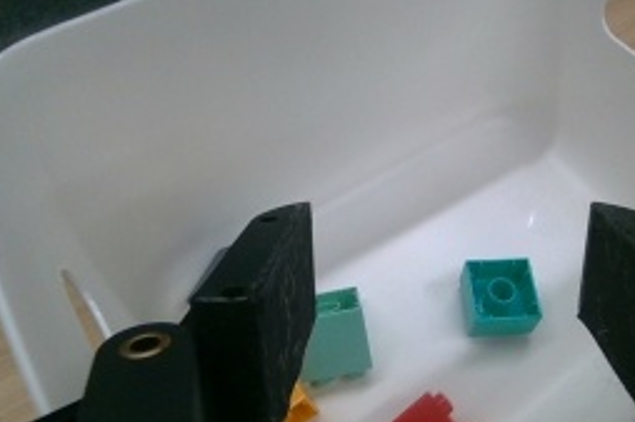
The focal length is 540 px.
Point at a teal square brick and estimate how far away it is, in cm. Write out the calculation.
Position in the image: (498, 293)
Opposite edges: (498, 261), (503, 333)
Apparent size = √((503 − 498)² + (333 − 261)²) = 72 px
True size ≈ 3.4 cm
Depth = focal length × true size ÷ apparent size = 540 × 3.4 ÷ 72 = 25.5 cm
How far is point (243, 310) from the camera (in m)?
0.071
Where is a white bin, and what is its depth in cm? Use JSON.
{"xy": [383, 73], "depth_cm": 26.4}
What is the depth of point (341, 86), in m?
0.251
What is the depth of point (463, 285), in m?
0.264
